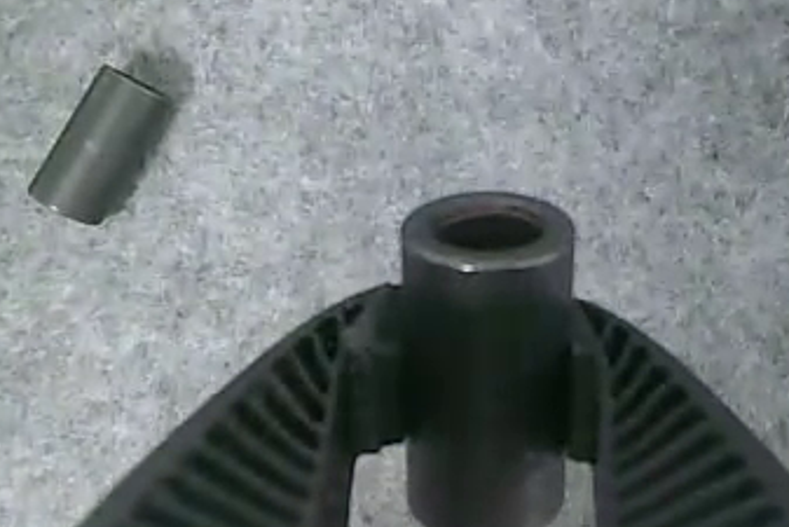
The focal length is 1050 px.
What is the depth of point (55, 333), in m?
0.251
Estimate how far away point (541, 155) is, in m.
0.256
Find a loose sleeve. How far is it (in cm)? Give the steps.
Pixel: (99, 144)
Opposite edges: (63, 217), (143, 82)
Size in pixels = sqrt((143 - 63)**2 + (217 - 82)**2) = 157 px
Real size ~ 3.5 cm
Distance = focal length * real size / size in pixels = 1050 * 3.5 / 157 = 23.4 cm
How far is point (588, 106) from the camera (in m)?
0.258
